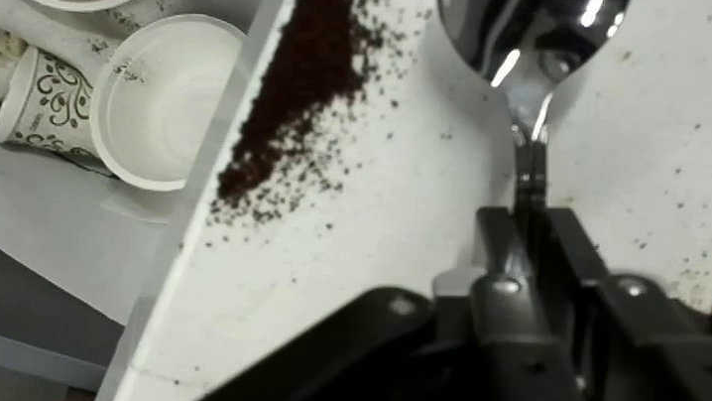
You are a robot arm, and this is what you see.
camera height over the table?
~0.162 m.
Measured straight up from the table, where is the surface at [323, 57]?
~0.000 m.
